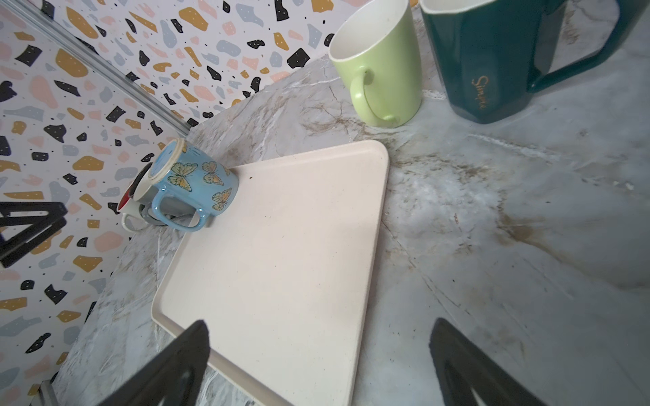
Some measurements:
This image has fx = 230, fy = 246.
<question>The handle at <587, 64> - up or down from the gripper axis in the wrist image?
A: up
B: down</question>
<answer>A: up</answer>
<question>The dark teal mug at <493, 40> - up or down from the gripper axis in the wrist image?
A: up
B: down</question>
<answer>A: up</answer>
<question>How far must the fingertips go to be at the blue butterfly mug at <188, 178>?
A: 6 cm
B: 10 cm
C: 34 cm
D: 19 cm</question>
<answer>C: 34 cm</answer>
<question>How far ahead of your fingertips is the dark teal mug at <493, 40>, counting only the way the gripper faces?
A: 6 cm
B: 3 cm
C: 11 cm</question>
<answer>C: 11 cm</answer>
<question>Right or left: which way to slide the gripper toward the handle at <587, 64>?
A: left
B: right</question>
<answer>B: right</answer>
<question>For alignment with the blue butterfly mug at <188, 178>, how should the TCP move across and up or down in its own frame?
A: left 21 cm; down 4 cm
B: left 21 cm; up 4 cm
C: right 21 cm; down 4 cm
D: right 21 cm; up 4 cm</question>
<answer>A: left 21 cm; down 4 cm</answer>
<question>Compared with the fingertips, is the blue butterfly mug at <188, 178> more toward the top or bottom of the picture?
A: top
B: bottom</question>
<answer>A: top</answer>
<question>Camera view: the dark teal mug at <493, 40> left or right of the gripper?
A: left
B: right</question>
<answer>B: right</answer>
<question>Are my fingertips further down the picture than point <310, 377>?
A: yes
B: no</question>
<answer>B: no</answer>
